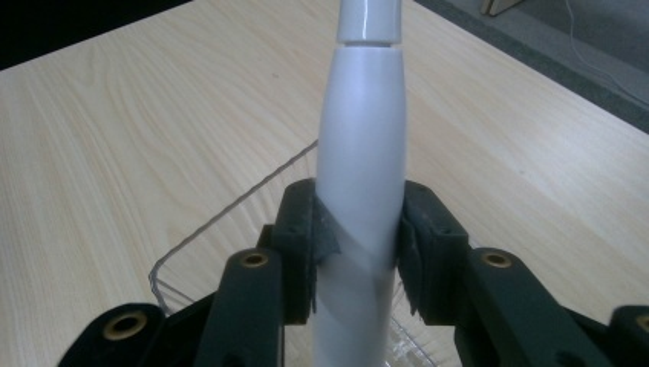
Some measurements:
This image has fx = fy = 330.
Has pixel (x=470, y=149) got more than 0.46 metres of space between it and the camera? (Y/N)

N

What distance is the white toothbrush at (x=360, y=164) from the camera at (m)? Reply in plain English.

From the lens, the white toothbrush at (x=360, y=164) is about 0.083 metres away.

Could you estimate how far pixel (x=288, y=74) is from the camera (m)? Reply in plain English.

The range from the camera to pixel (x=288, y=74) is 0.328 metres.

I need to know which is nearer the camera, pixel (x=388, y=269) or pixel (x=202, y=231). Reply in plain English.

Checking pixel (x=388, y=269) against pixel (x=202, y=231), the one with less depth is pixel (x=388, y=269).

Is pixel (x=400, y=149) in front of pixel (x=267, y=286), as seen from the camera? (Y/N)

N

